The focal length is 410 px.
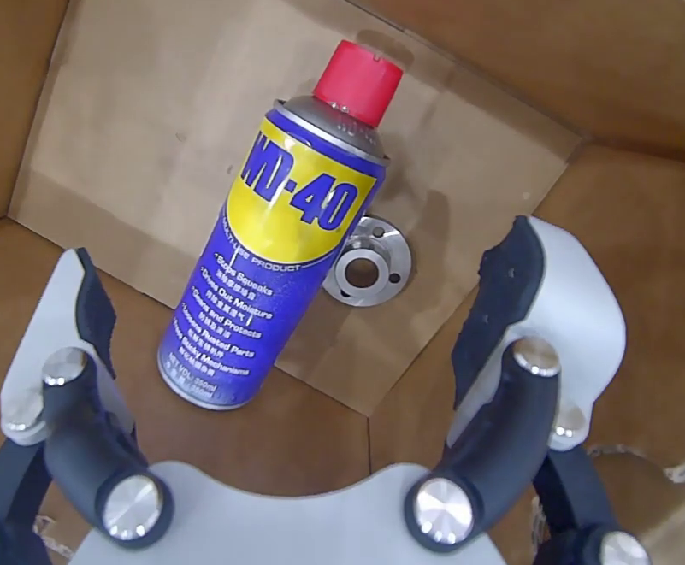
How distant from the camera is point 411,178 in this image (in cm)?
23.0

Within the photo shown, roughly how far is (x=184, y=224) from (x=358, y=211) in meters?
0.122

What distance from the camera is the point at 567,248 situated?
0.094 meters

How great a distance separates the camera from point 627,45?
98 mm

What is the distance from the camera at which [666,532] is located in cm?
11.4

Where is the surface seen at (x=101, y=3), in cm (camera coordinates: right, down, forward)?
(-13.5, -15.5, 19.3)

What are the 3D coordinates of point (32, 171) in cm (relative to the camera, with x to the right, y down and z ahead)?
(-20.2, -7.0, 23.4)

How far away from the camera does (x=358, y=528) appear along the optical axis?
2.34 inches

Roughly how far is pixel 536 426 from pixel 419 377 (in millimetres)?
197

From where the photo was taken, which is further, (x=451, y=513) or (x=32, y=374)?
(x=32, y=374)

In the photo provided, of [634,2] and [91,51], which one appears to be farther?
[91,51]

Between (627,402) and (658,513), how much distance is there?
3.1 cm

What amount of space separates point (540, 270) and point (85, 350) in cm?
9.8

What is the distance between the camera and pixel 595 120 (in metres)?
0.173

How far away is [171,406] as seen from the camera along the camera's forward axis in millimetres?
217

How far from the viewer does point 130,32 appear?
0.654ft

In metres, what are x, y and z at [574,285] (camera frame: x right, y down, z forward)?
(0.046, 0.001, 0.085)

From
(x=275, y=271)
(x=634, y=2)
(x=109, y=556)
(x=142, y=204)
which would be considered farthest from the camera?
(x=142, y=204)

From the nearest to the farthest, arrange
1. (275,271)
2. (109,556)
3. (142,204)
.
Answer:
1. (109,556)
2. (275,271)
3. (142,204)

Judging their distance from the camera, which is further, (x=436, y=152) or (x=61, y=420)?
(x=436, y=152)

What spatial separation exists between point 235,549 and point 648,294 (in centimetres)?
15.1

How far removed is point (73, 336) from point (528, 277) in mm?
100

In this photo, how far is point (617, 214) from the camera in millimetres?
175
